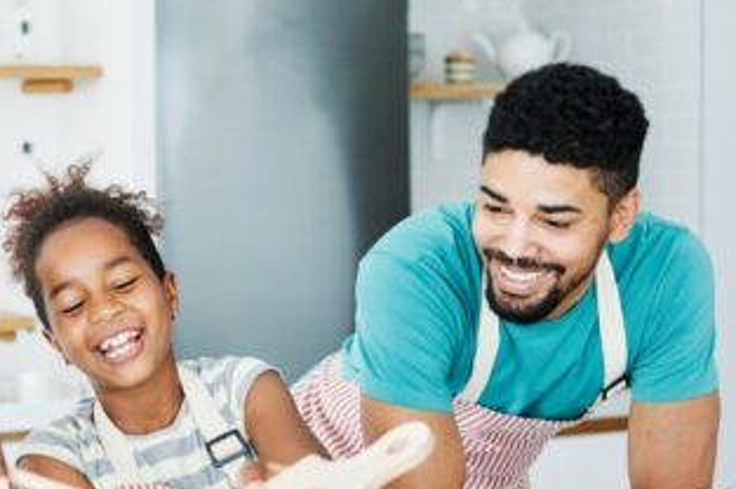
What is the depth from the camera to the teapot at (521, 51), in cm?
513.7
